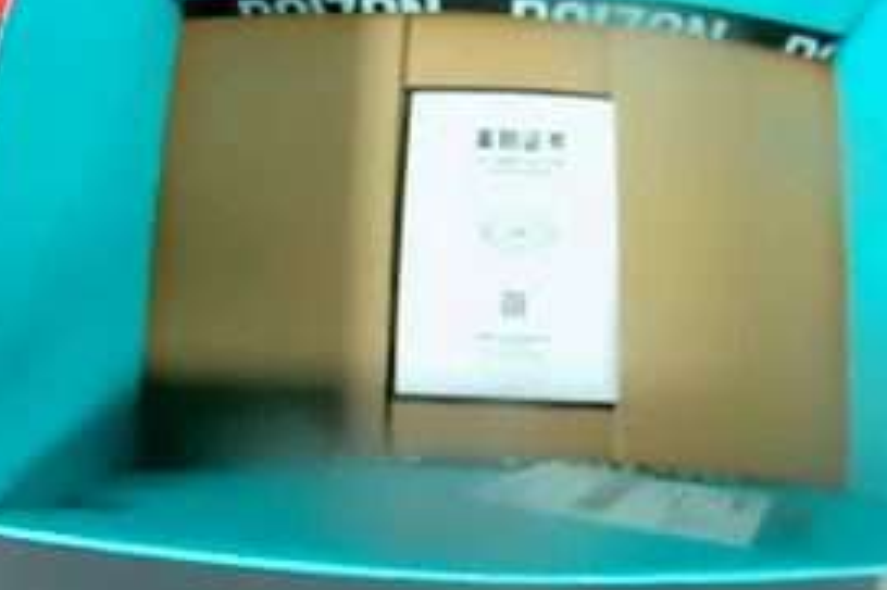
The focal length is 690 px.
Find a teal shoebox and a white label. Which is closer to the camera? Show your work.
Teal shoebox: at (44, 206), depth ≈ 23.4 cm
White label: at (503, 239), depth ≈ 34.7 cm
Depths: 23.4 < 34.7
Closer: teal shoebox
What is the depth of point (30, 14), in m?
0.197
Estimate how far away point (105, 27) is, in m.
0.254
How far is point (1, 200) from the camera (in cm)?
20.4
